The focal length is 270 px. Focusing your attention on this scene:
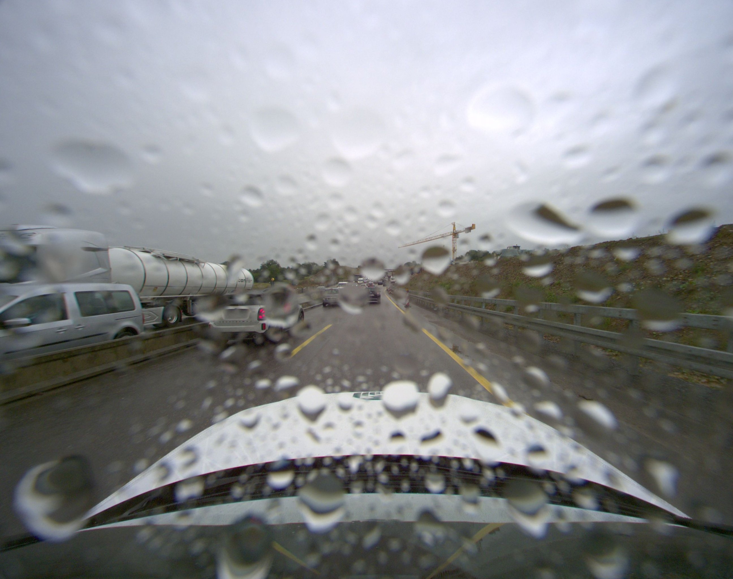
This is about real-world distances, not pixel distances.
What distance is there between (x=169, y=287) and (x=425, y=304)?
18.7m

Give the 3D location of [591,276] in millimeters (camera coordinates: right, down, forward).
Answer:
(11899, -590, 14818)

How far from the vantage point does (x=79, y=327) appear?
559 centimetres

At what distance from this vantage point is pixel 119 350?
5.65m

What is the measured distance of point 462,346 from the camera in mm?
7041

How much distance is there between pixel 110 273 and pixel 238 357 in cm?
686

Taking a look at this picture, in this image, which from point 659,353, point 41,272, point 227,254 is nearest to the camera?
point 659,353

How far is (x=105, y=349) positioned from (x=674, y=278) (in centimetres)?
1771

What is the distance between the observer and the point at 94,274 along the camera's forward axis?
9022mm

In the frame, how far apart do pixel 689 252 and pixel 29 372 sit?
20.0 metres

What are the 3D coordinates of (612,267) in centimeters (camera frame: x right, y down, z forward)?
(1249, -103, 1423)

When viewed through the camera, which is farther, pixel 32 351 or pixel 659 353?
pixel 32 351

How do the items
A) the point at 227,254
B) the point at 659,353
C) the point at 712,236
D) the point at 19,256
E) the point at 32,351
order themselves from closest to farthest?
the point at 659,353, the point at 32,351, the point at 227,254, the point at 19,256, the point at 712,236

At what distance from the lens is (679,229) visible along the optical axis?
13182 mm

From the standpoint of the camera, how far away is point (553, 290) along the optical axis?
14.8m

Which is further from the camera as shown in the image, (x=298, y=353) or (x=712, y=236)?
(x=712, y=236)

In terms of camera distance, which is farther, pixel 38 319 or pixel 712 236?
pixel 712 236

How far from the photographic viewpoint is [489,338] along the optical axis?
27.1 ft

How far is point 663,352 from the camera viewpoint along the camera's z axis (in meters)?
4.00

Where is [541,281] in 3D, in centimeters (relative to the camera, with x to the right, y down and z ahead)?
(996, -36, 1605)

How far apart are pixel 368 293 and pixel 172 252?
16151 millimetres

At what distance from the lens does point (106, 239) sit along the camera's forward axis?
941 cm

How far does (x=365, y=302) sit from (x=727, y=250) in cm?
2122
